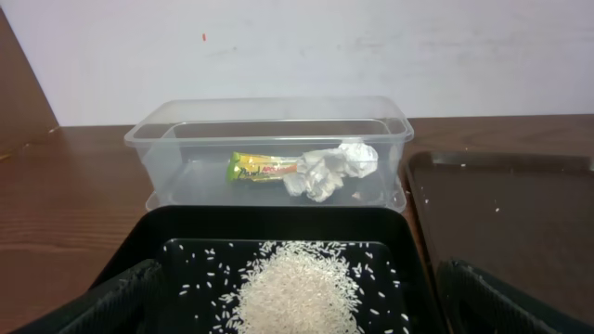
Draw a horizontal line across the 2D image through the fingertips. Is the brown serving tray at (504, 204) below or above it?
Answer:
above
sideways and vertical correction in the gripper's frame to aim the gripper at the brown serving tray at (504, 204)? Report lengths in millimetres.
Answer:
right by 254 mm, down by 131 mm
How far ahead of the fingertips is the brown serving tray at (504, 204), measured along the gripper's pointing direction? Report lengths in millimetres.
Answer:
241 mm
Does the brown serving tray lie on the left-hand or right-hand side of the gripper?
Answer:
right
